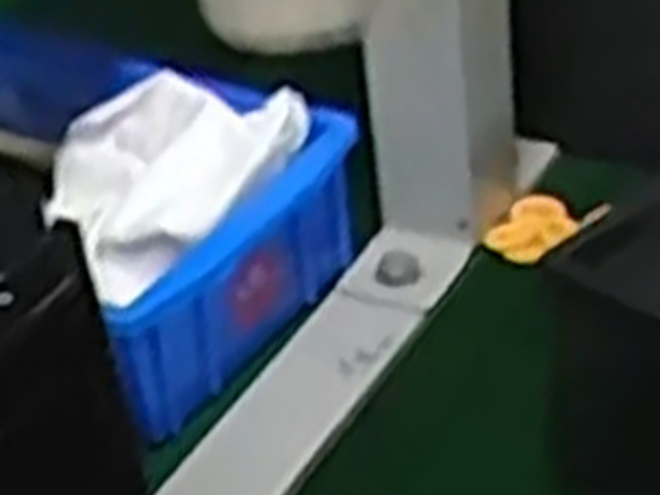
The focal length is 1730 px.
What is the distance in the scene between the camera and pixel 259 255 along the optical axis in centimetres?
61.2

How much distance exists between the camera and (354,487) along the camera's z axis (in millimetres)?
523

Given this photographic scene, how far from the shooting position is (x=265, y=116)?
64.3 cm

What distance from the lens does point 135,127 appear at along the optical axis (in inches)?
26.86

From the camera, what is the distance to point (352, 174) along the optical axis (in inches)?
26.35

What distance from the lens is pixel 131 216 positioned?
2.027 feet

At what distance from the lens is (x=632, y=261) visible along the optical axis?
508 mm

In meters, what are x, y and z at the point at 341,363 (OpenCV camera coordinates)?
(0.004, 0.042, 0.627)

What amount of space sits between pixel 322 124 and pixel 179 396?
117 mm

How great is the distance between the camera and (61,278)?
41.8 centimetres

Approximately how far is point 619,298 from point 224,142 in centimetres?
19.4

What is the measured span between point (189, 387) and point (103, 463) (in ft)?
0.519

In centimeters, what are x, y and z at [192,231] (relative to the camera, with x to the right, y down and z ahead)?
(-4.8, -0.6, 60.3)

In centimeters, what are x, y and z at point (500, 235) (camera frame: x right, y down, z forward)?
(6.7, -0.5, 67.9)

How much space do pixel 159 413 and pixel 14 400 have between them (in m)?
0.198

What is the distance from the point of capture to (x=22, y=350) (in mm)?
403

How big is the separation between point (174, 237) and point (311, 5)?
0.109 meters
